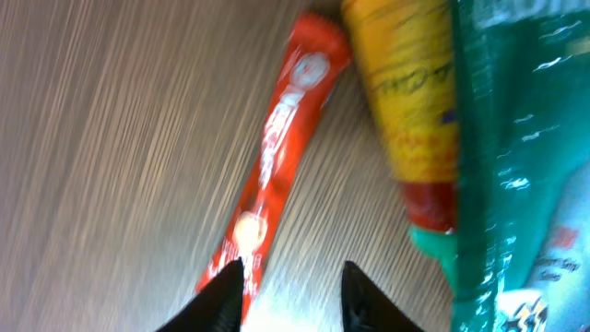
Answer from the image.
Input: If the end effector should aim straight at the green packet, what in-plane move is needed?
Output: 67 mm to the right and 69 mm up should do it.
